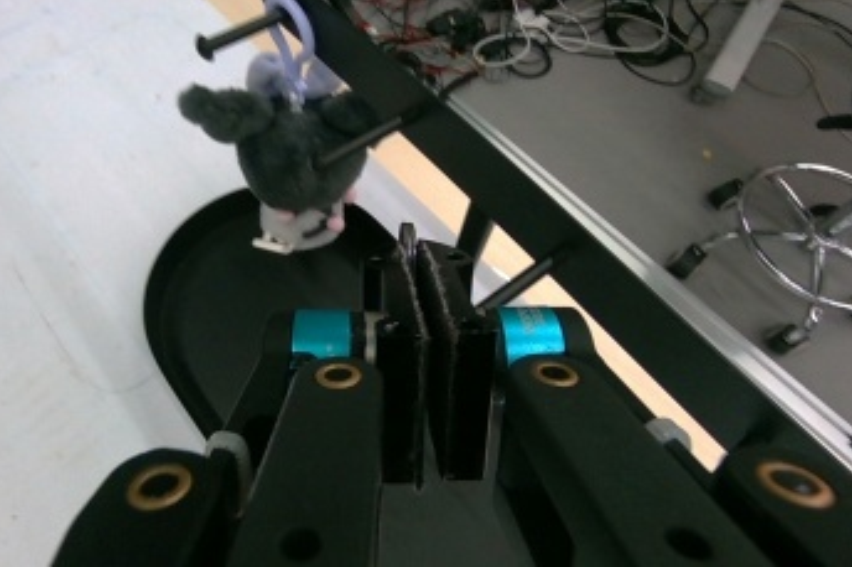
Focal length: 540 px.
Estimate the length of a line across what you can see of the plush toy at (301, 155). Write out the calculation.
Actual size ≈ 9.6 cm
Endpoints: (250, 64), (342, 226)
Size in pixels = √((342 − 250)² + (226 − 64)²) = 186 px
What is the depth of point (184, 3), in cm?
46.6
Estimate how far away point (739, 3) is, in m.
1.460
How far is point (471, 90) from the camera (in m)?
1.317
